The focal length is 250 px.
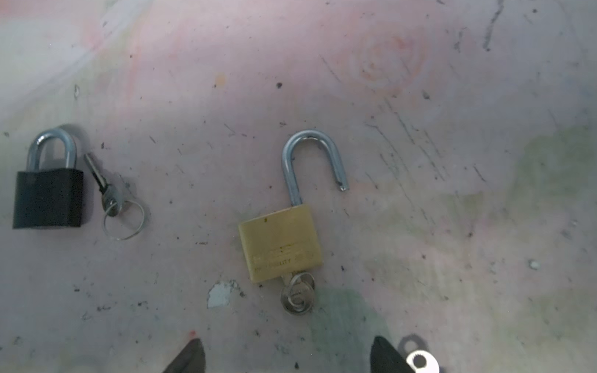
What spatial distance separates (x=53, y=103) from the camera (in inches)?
5.53

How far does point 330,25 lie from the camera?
0.466ft

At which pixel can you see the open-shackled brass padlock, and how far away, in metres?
[281, 246], 0.112 metres

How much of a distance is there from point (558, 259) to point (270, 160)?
139mm

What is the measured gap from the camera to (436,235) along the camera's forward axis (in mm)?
119

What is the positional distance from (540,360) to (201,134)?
18.7 cm

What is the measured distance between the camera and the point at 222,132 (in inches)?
5.23

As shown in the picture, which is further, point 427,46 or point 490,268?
point 427,46

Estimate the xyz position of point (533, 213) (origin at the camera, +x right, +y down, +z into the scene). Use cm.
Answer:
(10.8, 1.2, 12.0)

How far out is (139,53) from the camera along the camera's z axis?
0.144 metres

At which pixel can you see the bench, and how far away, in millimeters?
(476,157), 126 millimeters

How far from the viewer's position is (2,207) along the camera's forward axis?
0.130 metres

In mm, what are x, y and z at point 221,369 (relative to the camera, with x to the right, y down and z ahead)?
(-37, 82, 111)

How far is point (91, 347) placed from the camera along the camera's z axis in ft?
0.375

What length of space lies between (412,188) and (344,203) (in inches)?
1.32

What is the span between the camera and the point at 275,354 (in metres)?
0.111

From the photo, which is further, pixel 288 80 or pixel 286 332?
pixel 288 80
